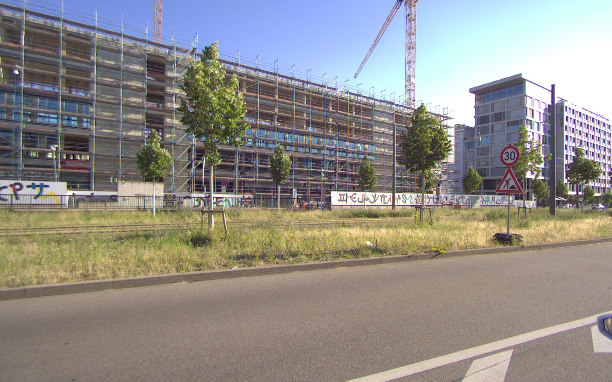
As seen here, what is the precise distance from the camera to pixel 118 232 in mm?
11753

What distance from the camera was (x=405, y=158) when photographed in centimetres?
1482

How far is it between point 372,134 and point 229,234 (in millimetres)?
56237

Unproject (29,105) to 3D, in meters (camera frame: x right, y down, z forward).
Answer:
(-30.10, -9.14, 33.88)

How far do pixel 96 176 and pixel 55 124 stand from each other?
673cm

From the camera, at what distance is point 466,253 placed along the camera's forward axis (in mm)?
7785

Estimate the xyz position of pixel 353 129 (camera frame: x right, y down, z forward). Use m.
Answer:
(9.67, -12.91, 66.34)

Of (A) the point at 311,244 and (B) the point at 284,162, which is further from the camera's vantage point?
(B) the point at 284,162

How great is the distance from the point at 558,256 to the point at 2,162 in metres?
46.0

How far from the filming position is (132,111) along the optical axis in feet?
129

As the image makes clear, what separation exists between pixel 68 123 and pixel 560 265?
147ft

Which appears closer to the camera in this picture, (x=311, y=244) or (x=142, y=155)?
(x=311, y=244)

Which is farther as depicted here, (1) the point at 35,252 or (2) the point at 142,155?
(2) the point at 142,155

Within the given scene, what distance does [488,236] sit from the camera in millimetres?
9400

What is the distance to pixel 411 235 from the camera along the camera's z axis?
9814 millimetres

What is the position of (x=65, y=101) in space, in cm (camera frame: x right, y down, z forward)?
(-2658, -964, 3433)

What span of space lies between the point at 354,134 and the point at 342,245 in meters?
60.4

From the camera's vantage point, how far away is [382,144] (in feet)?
208

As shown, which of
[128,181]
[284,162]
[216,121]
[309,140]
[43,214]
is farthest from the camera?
[309,140]

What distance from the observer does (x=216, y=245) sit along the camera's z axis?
7.72 m

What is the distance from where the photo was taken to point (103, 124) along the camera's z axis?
37684 mm

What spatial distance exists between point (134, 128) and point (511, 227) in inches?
1628

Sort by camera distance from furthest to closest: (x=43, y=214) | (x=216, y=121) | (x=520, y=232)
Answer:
(x=43, y=214) > (x=520, y=232) > (x=216, y=121)
